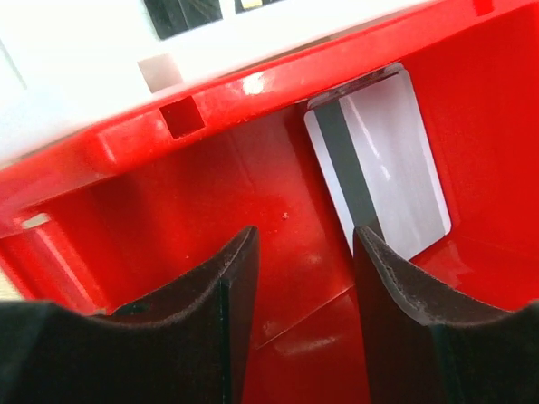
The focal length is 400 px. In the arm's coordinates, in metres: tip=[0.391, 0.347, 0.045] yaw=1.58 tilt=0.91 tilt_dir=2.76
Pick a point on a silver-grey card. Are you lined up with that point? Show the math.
Silver-grey card: pixel (384, 169)
Where the gripper would land if lowered vertically: (280, 223)
Offset right in the image ~ 0.048 m
Offset up in the image ~ 0.023 m
Image right, in the arm's axes = (cos(yaw), sin(yaw)) = (cos(1.58), sin(1.58)) = (-0.009, 1.000)
Image up, in the arm's axes = (-sin(yaw), cos(yaw)) = (-1.000, -0.009)
Move = offset right * image right + offset up * image up = 0.048 * (-0.009, 1.000) + 0.023 * (-1.000, -0.009) = (-0.023, 0.048) m
Goal = tip + move = (0.391, 0.347) + (-0.023, 0.048) = (0.368, 0.395) m
Length of the move = sqrt((-0.023)**2 + 0.048**2) = 0.053 m
Lined up (within 0.02 m)? 0.053 >= 0.02, so no
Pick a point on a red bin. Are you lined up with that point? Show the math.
Red bin: pixel (508, 105)
Where the gripper would land if lowered vertically: (280, 223)
Offset right in the image ~ 0.069 m
Offset up in the image ~ 0.048 m
Image right, in the arm's axes = (cos(yaw), sin(yaw)) = (cos(1.58), sin(1.58)) = (-0.009, 1.000)
Image up, in the arm's axes = (-sin(yaw), cos(yaw)) = (-1.000, -0.009)
Move = offset right * image right + offset up * image up = 0.069 * (-0.009, 1.000) + 0.048 * (-1.000, -0.009) = (-0.049, 0.069) m
Goal = tip + move = (0.391, 0.347) + (-0.049, 0.069) = (0.342, 0.416) m
Length of the move = sqrt((-0.049)**2 + 0.069**2) = 0.085 m
Lined up (within 0.02 m)? 0.085 >= 0.02, so no
